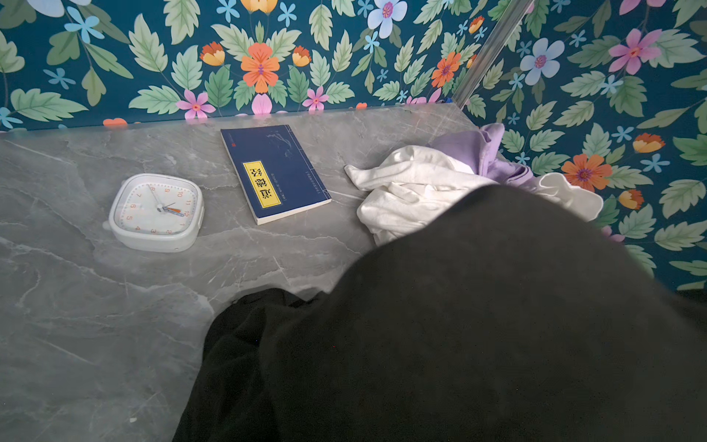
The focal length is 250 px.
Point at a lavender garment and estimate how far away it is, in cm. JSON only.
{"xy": [472, 146], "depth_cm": 35.1}
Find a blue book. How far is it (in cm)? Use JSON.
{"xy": [281, 183], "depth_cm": 40.9}
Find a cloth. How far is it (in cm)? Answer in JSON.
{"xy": [421, 180], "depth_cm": 36.3}
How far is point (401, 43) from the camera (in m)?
0.55
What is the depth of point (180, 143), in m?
0.42
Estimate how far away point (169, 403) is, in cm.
24.9
